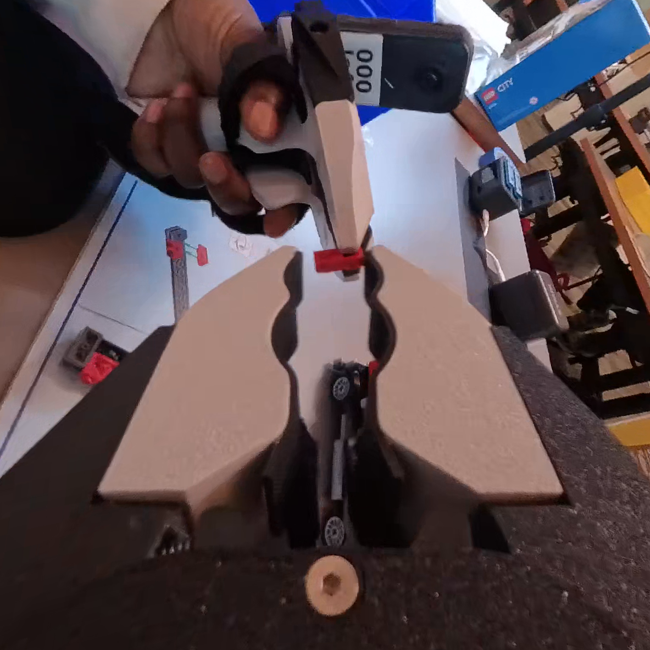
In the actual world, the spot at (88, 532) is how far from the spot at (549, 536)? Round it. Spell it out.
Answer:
six centimetres
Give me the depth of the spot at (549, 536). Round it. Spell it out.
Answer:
six centimetres
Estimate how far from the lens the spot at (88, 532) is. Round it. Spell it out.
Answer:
six centimetres
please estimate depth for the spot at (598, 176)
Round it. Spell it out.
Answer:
one hundred seventy-seven centimetres
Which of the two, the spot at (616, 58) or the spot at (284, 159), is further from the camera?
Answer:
the spot at (616, 58)
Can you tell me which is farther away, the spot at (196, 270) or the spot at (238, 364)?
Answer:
the spot at (196, 270)
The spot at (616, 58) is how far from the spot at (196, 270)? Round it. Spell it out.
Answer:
sixty-six centimetres
